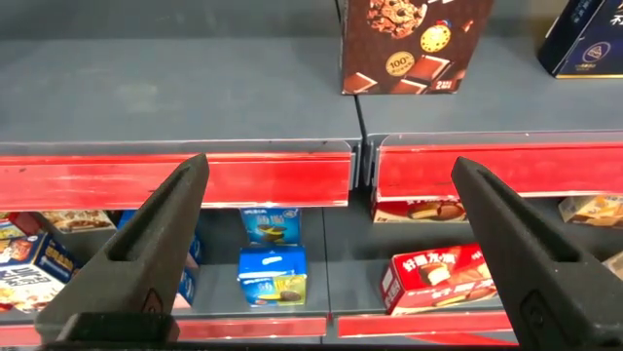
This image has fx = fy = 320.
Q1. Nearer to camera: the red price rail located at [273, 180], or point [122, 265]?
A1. point [122, 265]

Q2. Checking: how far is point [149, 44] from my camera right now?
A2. about 11.5 in

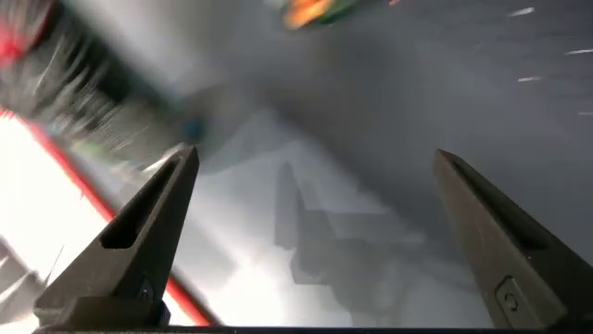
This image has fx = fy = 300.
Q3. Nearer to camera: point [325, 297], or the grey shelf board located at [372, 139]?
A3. point [325, 297]

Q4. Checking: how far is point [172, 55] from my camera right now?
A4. about 11.7 in

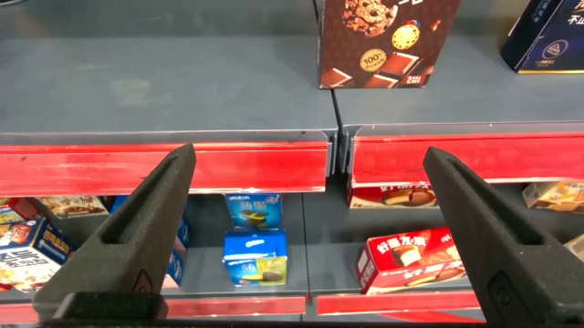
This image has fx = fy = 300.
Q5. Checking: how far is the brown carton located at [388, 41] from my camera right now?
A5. about 8.5 in

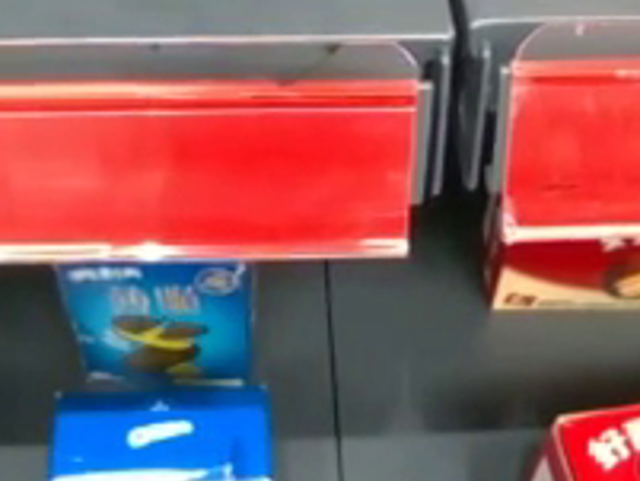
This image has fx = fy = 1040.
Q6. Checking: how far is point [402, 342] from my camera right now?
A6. about 25.2 in

